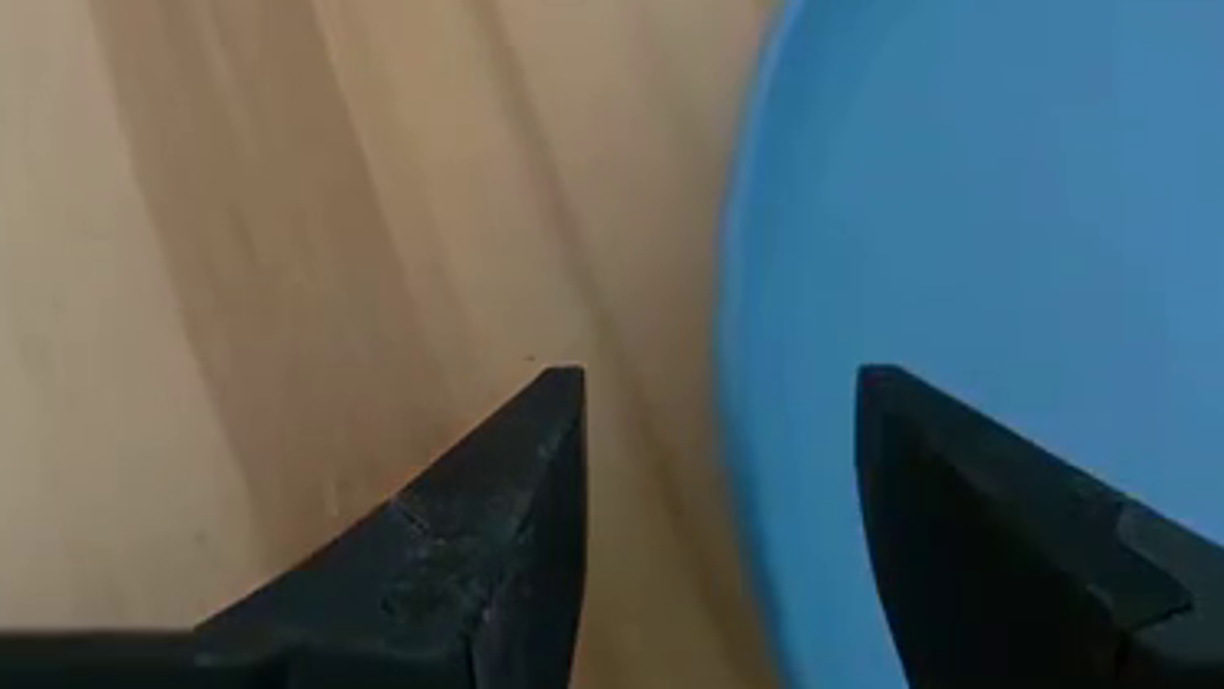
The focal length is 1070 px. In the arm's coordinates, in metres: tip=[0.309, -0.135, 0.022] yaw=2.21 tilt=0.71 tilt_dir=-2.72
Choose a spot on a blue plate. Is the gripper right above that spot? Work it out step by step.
Blue plate: pixel (1212, 168)
Going straight down, the gripper lands at: (671, 441)
Gap right in the picture ~ 0.076 m
Gap up in the picture ~ 0.038 m
Picture right, in the arm's axes = (cos(yaw), sin(yaw)) = (cos(2.21), sin(2.21)) = (-0.597, 0.803)
Picture up, in the arm's axes = (-sin(yaw), cos(yaw)) = (-0.803, -0.597)
Move = gap right * picture right + gap up * picture up = 0.076 * (-0.597, 0.803) + 0.038 * (-0.803, -0.597) = (-0.076, 0.038) m
Goal = tip + move = (0.309, -0.135) + (-0.076, 0.038) = (0.233, -0.097) m
Distance to move = sqrt((-0.076)**2 + 0.038**2) = 0.085 m
Lined up (within 0.02 m)? 0.085 >= 0.02, so no
